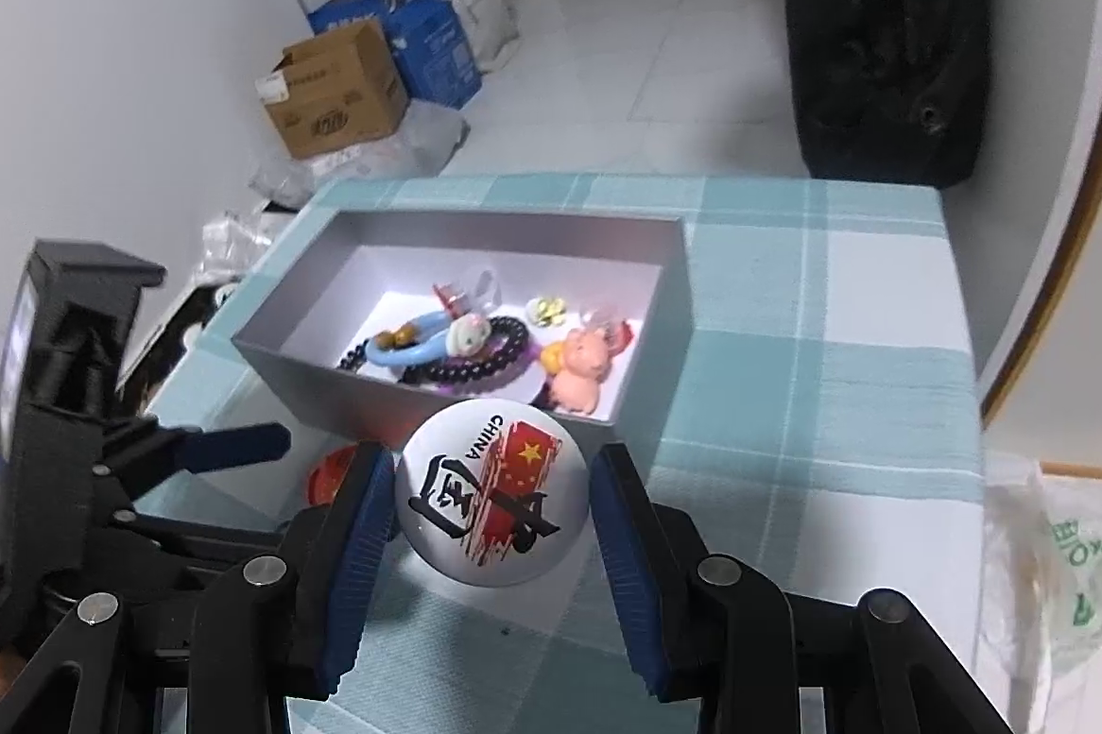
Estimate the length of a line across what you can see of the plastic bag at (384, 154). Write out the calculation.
True span ≈ 47.0 cm
Endpoints: (273, 200), (465, 121)
Span in the image = √((465 − 273)² + (200 − 121)²) = 208 px
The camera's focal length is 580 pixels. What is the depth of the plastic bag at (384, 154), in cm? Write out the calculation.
Distance = focal length × true span ÷ span in the image = 580 × 47.0 ÷ 208 = 131.1 cm
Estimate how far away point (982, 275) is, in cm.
34.1
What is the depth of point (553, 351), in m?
0.24
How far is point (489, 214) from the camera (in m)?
0.26
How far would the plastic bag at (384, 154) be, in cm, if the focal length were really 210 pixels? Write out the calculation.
Distance = focal length × true span ÷ span in the image = 210 × 47.0 ÷ 208 = 47.5 cm
